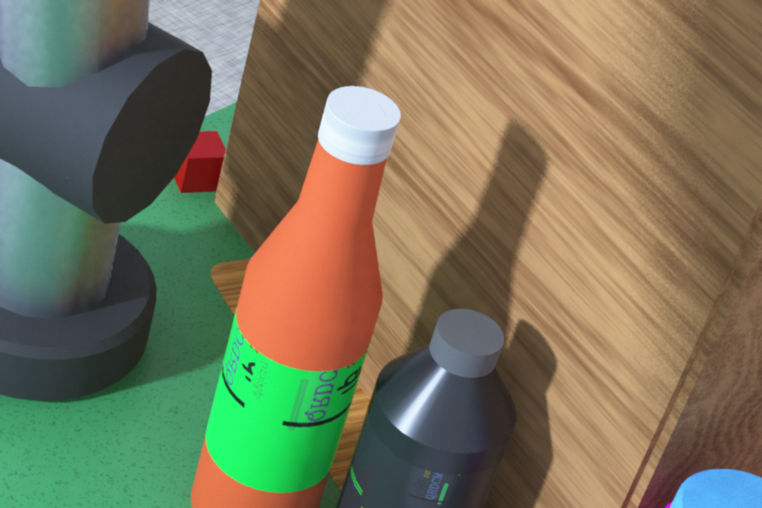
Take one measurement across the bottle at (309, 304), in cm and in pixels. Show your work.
True size ≈ 5.9 cm
Opposite edges: (241, 288), (375, 321)
Size in pixels = sqrt((375 - 241)^2 + (321 - 288)^2) = 138 px
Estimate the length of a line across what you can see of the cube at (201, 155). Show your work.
True size ≈ 3.6 cm
Opposite edges: (193, 192), (207, 131)
Size in pixels = sqrt((207 - 193)^2 + (192 - 131)^2) = 63 px
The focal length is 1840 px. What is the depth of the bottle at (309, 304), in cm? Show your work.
Distance from the camera = focal length * true size / size in pixels = 1840 * 5.9 / 138 = 78.7 cm
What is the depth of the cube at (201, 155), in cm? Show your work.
Distance from the camera = focal length * true size / size in pixels = 1840 * 3.6 / 63 = 105.1 cm
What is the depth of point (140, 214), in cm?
102.2
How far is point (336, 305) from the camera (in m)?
0.764
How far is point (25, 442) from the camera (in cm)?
86.8
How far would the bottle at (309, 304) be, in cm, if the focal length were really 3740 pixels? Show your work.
Distance from the camera = focal length * true size / size in pixels = 3740 * 5.9 / 138 = 159.9 cm
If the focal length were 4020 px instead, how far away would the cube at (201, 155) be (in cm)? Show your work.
Distance from the camera = focal length * true size / size in pixels = 4020 * 3.6 / 63 = 229.7 cm
